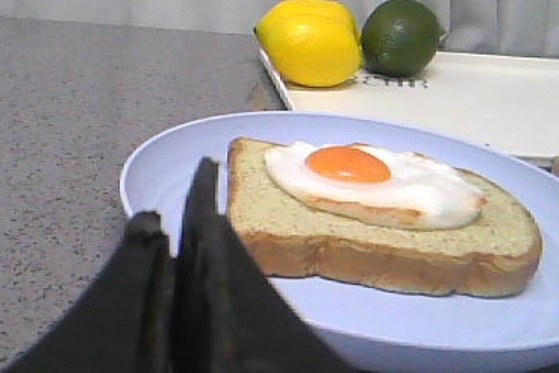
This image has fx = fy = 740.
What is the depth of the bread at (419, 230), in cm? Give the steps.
True size ~ 13.5 cm
Edge pixels: (227, 201), (541, 249)
Apparent size = sqrt((541 - 227)**2 + (249 - 201)**2) = 318 px
Distance from the camera = focal length * true size / apparent size = 740 * 13.5 / 318 = 31.4 cm
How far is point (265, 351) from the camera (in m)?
0.073
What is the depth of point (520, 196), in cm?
38.3
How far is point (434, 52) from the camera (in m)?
0.650
